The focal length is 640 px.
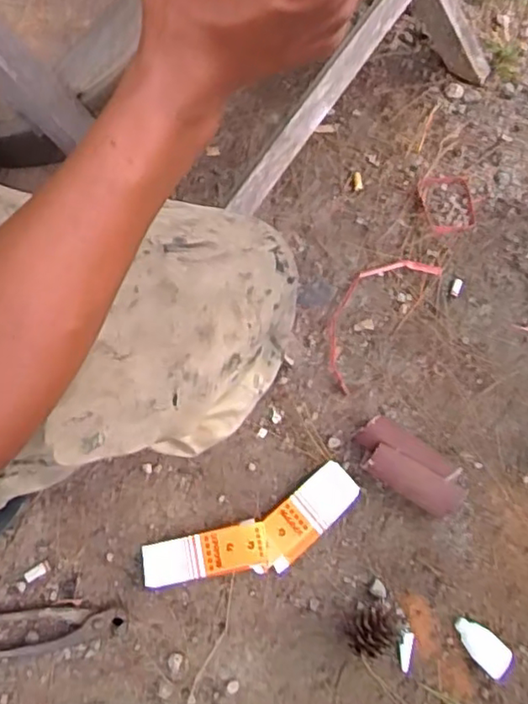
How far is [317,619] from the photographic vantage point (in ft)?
2.16

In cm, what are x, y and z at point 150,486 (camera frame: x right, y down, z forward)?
(-12.1, 14.4, 68.7)

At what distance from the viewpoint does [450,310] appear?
2.498 feet

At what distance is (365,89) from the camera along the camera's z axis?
2.806 ft

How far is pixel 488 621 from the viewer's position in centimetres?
66.5

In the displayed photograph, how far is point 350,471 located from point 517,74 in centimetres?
59.7

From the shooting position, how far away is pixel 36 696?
2.048 feet

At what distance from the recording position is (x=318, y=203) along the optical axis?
0.80 m

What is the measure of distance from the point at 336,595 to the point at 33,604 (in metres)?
0.31

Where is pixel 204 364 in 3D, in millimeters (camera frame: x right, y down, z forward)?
(-43, 9, 459)

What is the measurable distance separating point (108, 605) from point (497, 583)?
40.1 centimetres

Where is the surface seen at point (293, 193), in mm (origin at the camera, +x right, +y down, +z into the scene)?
(38, -201, 804)

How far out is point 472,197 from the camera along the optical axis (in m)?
0.81

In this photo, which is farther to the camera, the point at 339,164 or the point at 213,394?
the point at 339,164

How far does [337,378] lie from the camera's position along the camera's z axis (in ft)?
2.40

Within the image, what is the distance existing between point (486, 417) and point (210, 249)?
407 millimetres

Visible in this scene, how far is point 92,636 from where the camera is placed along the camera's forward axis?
2.086ft

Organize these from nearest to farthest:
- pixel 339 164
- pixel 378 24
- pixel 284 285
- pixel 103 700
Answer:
pixel 284 285, pixel 103 700, pixel 378 24, pixel 339 164

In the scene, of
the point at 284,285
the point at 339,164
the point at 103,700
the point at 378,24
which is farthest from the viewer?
the point at 339,164

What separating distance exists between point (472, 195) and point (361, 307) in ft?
0.72

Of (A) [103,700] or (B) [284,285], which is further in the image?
(A) [103,700]

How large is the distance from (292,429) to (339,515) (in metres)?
0.11

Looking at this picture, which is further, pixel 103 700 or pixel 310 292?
pixel 310 292
